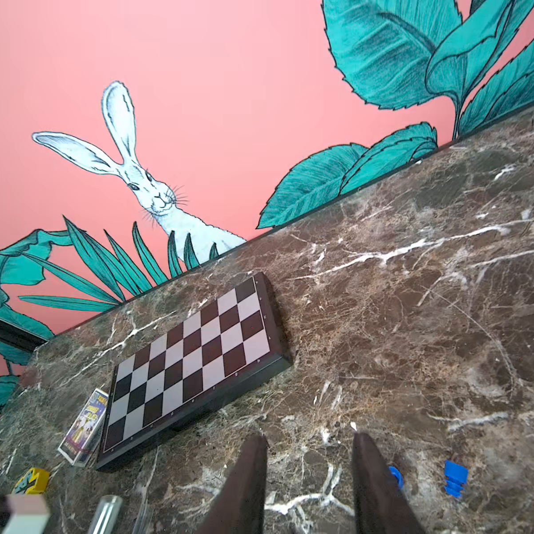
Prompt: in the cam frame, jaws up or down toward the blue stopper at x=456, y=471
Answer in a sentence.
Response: Aiming the end effector at the blue stopper at x=456, y=471 requires, in the camera image, a move down.

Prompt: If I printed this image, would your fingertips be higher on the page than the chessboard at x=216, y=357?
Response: No.

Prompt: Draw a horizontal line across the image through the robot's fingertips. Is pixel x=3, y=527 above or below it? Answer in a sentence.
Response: Pixel x=3, y=527 appears below the robot's fingertips in the image.

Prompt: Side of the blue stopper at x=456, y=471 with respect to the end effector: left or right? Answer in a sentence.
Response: In the photo, the blue stopper at x=456, y=471 is found to the right of the gripper.

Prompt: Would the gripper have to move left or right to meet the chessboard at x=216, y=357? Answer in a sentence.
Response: To bring the tool in line with the chessboard, nudge it left.

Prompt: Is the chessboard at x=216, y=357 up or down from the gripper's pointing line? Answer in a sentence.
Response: For pointing at the chessboard at x=216, y=357, the required vertical shift in the gripper's own frame is down.

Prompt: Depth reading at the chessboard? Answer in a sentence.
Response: The distance from the camera to the chessboard is 383 mm.

